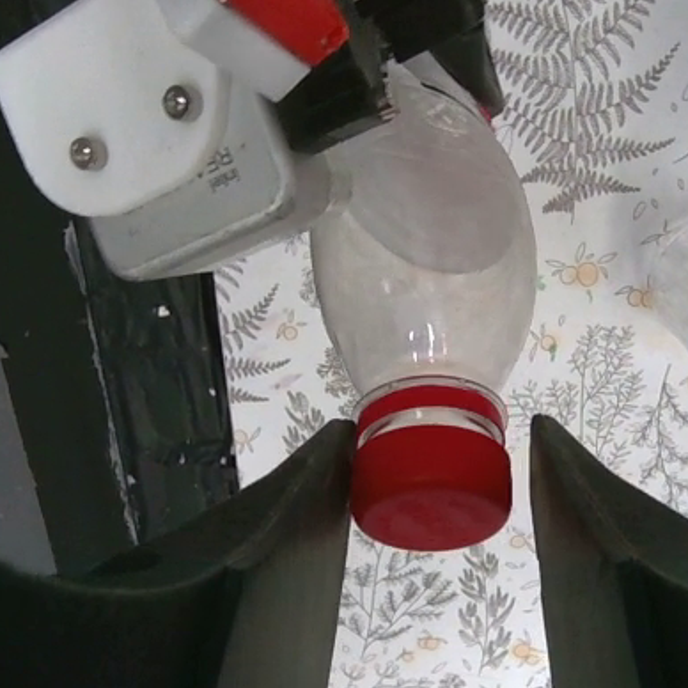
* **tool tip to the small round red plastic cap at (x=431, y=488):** 2.5 centimeters
